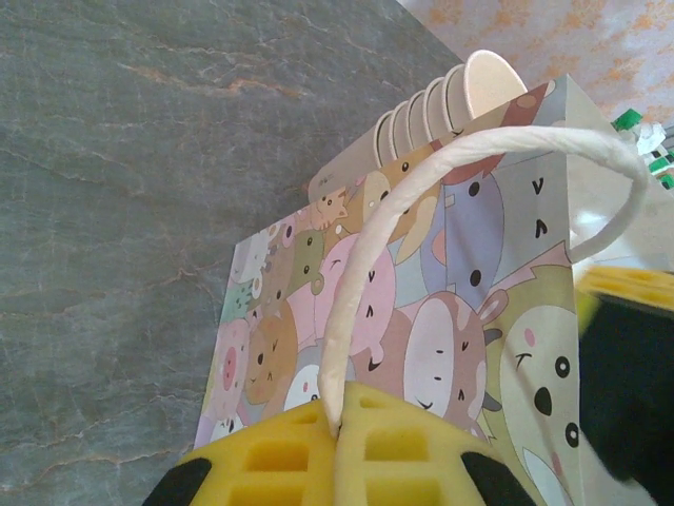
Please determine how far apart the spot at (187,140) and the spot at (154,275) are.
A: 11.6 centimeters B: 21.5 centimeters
A

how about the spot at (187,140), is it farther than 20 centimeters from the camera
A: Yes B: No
A

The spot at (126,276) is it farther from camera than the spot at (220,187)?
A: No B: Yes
A

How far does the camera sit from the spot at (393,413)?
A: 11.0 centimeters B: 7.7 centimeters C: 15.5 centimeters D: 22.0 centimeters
B

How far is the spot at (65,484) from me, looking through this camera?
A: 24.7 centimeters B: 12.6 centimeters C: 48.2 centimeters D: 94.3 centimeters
A

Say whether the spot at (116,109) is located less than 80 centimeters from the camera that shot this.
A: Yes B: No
A

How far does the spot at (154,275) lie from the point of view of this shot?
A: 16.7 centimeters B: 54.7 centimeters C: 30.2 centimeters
C

